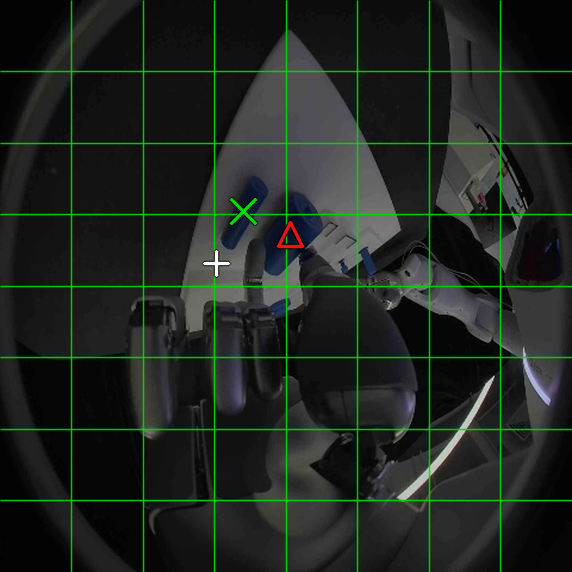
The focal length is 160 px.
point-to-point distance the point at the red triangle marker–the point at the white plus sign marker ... 0.078 metres
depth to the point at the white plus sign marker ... 0.148 metres
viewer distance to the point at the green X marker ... 0.096 metres
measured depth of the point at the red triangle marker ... 0.115 metres
